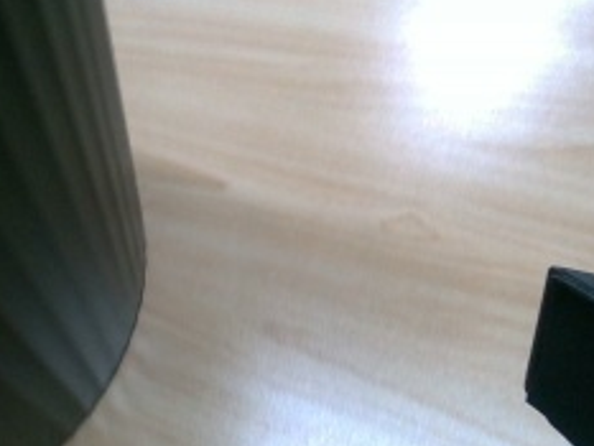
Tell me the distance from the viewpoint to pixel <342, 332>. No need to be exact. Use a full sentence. In this image, the depth of pixel <342, 332> is roughly 0.19 m.
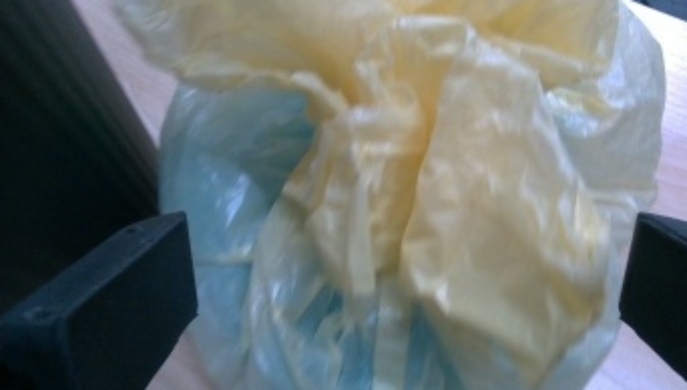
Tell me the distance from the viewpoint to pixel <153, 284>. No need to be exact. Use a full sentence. In this image, the depth of pixel <153, 284> is roughly 0.07 m.
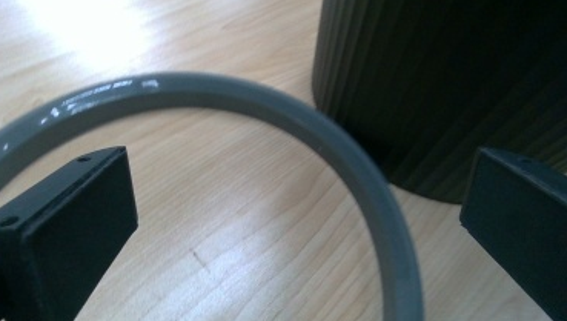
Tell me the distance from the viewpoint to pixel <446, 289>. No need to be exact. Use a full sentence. In this image, the depth of pixel <446, 289> is roughly 0.18 m.
